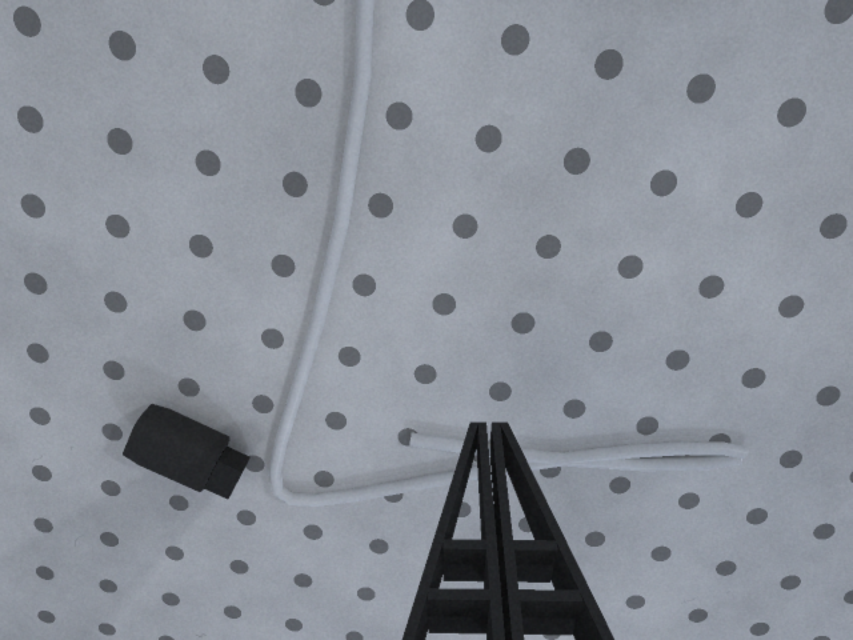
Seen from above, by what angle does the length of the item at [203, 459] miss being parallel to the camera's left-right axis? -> 29 degrees
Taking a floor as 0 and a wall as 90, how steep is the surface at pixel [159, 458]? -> 0 degrees
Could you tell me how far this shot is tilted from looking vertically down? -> 23 degrees
